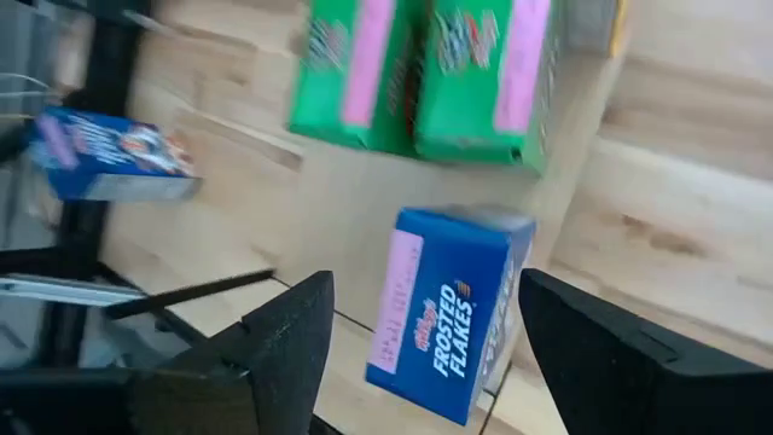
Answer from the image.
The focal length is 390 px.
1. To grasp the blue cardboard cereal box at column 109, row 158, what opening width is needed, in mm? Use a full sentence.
The width of the blue cardboard cereal box at column 109, row 158 is 80 mm.
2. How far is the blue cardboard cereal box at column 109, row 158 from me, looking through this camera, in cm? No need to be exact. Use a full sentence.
The blue cardboard cereal box at column 109, row 158 has a depth from the camera of 34 cm.
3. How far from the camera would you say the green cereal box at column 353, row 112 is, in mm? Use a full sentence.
The green cereal box at column 353, row 112 sits 152 mm from the camera.
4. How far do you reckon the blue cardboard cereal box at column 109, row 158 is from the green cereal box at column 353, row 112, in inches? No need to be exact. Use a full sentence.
The blue cardboard cereal box at column 109, row 158 and the green cereal box at column 353, row 112 sit about 12 in from each other.
